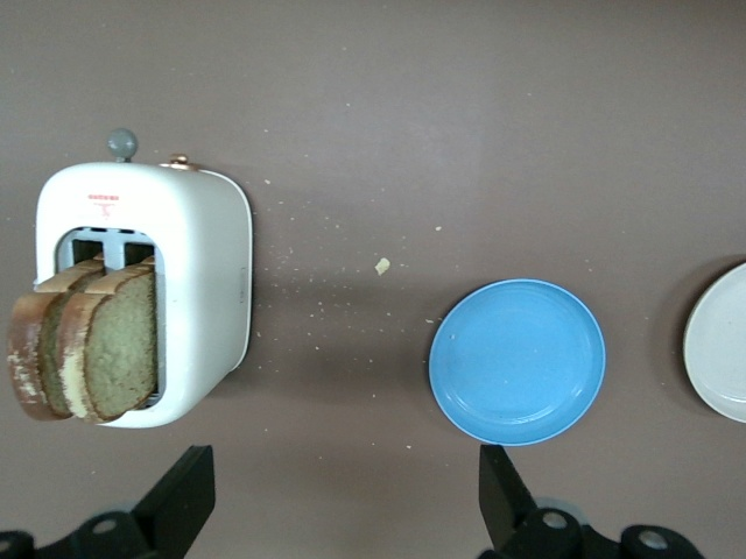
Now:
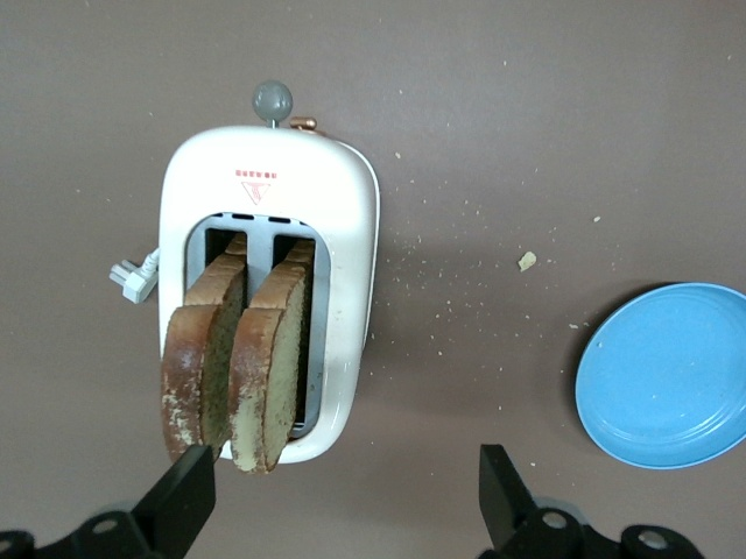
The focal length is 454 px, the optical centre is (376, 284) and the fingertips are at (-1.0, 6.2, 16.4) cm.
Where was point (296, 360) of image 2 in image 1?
[147, 341]
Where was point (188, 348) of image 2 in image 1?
[27, 321]
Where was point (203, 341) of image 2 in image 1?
[40, 316]
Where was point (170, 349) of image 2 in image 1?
[14, 322]
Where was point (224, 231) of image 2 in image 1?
[86, 241]
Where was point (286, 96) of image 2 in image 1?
[131, 138]
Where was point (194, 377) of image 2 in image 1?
[31, 342]
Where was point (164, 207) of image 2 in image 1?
[39, 224]
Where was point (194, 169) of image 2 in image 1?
[59, 194]
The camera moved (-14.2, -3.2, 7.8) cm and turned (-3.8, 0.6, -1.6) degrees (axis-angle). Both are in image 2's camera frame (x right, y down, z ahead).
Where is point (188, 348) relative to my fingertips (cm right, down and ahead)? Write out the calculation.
Same point in image 1: (27, 321)
Lens distortion: small
With the camera's turn undone = (27, 321) rotated by (3.8, -0.6, 1.6) degrees = (20, 281)
Disparity in x = 20 - 188 = -168 px
Pixels from centre = 20 - 376 = -356 px
Depth = (focal length * move right - pixels from centre * move ahead) / disparity = (454 * (-14.2) - (-356) * 7.8) / (-168) = (-6446.8 - (-2776.8)) / (-168) = -3670 / (-168) = 21.8 cm
Right of the camera = (x - centre x) * depth / focal length = (188 - 376) * 21.8 / 454 = -9.0 cm
Down from the camera = (y - centre y) * depth / focal length = (348 - 284) * 21.8 / 454 = 3.1 cm
Offset = (right, down, depth) - fingertips = (-9.0, 3.1, 21.8) - (-1.0, 6.2, 16.4) = (-8.0, -3.1, 5.4) cm
Between the fingers? no
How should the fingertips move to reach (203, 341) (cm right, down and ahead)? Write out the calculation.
Same point in image 1: (40, 316)
Lens distortion: small
With the camera's turn undone = (40, 316) rotated by (3.8, -0.6, 1.6) degrees = (33, 276)
Disparity in x = 33 - 203 = -170 px
Pixels from centre = 33 - 376 = -343 px
Depth = (focal length * move right - pixels from centre * move ahead) / disparity = (454 * (-14.2) - (-343) * 7.8) / (-170) = (-6446.8 - (-2675.4)) / (-170) = -3771.4 / (-170) = 22.2 cm
Right of the camera = (x - centre x) * depth / focal length = (203 - 376) * 22.2 / 454 = -8.5 cm
Down from the camera = (y - centre y) * depth / focal length = (341 - 284) * 22.2 / 454 = 2.8 cm
Offset = (right, down, depth) - fingertips = (-8.5, 2.8, 22.2) - (-1.0, 6.2, 16.4) = (-7.5, -3.4, 5.8) cm
Between the fingers? no
